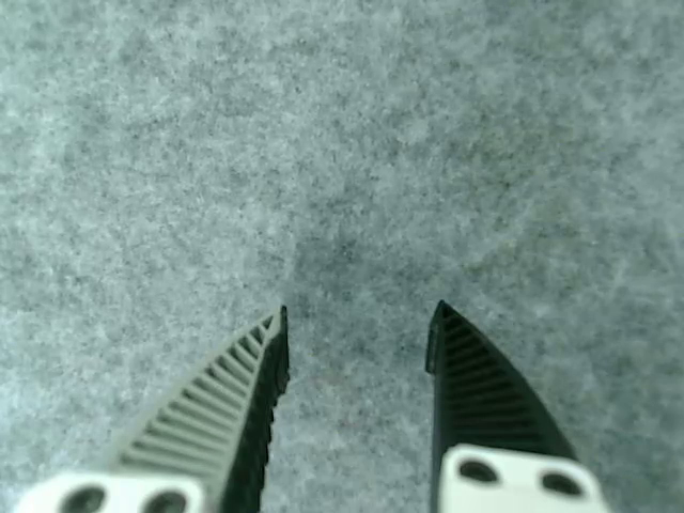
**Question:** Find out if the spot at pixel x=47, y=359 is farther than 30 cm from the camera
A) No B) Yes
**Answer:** A

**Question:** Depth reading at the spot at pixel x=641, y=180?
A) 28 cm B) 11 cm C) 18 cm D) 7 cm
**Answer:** B

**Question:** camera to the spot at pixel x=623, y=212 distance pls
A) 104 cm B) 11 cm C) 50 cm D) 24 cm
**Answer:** B

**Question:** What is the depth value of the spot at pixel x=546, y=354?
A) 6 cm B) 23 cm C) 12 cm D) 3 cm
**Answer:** C

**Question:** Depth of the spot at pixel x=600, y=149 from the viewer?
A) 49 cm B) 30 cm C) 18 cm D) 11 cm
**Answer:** D

